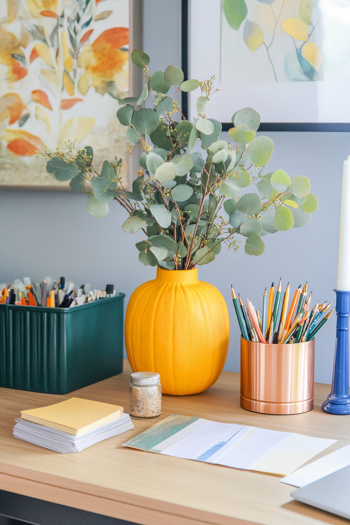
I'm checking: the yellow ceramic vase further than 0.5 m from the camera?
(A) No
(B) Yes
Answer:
B
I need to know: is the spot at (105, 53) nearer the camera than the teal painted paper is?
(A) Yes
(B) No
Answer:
B
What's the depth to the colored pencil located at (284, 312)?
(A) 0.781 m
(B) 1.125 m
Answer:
B
